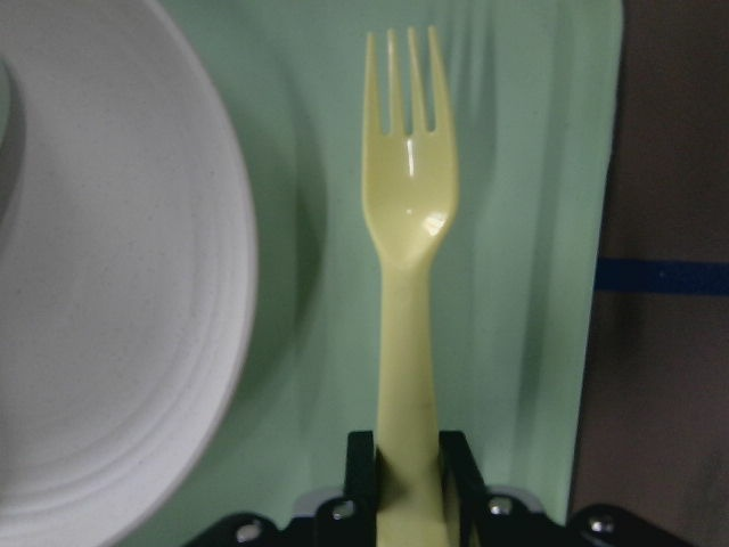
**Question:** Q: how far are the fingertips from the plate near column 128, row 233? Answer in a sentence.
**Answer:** The gap between the jaw tips and the plate near column 128, row 233 is about 11.3 cm.

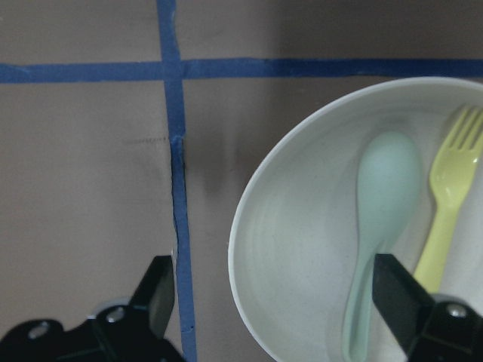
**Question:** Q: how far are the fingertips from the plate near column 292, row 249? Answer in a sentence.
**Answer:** The gap between the jaw tips and the plate near column 292, row 249 is about 7.3 cm.

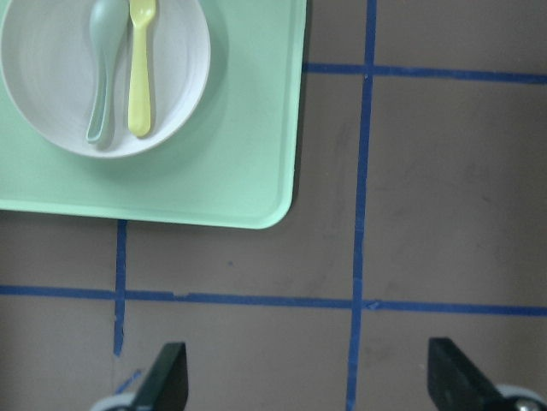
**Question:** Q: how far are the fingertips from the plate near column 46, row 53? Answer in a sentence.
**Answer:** The gap between the jaw tips and the plate near column 46, row 53 is about 39.0 cm.

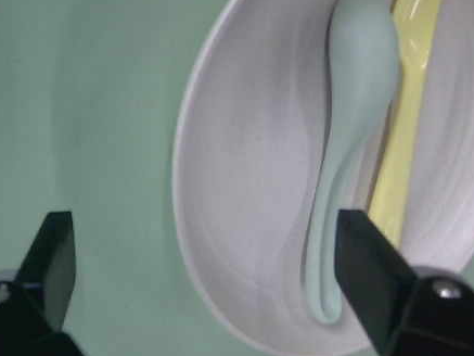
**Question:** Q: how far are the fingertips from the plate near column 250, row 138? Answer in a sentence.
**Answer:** The gap between the jaw tips and the plate near column 250, row 138 is about 6.1 cm.

